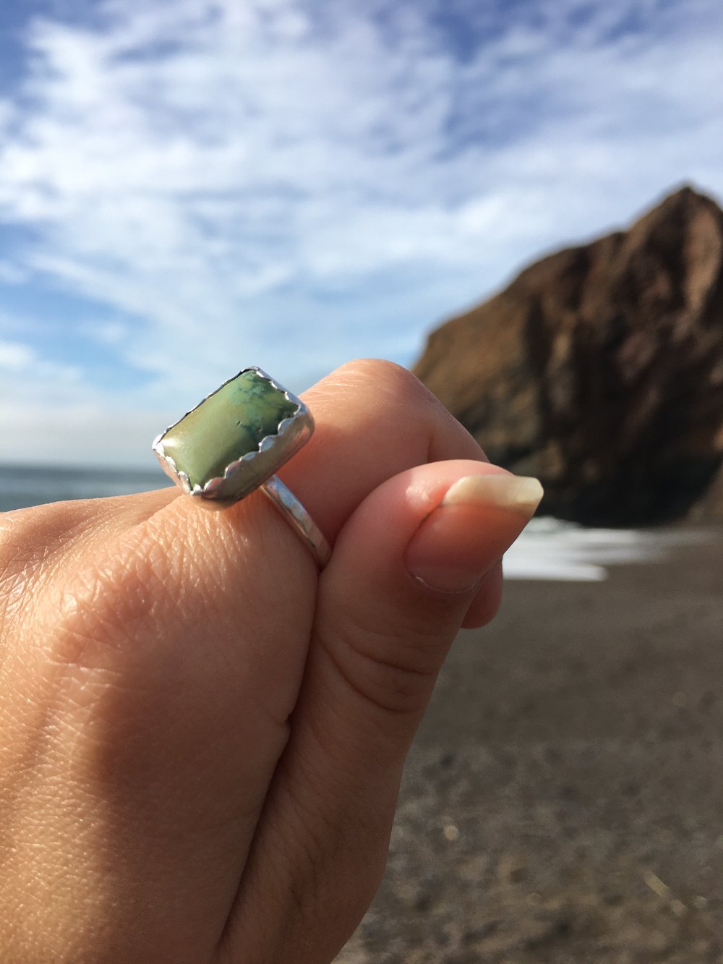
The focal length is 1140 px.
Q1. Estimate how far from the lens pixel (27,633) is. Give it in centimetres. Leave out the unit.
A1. 13.9

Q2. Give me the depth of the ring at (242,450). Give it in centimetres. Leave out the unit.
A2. 13.1

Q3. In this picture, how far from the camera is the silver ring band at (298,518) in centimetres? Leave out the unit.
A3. 13.3

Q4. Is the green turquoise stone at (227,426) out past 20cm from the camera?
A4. nope

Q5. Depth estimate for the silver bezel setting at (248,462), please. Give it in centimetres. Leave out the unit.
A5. 13.0

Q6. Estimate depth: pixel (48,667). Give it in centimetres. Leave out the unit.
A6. 13.5

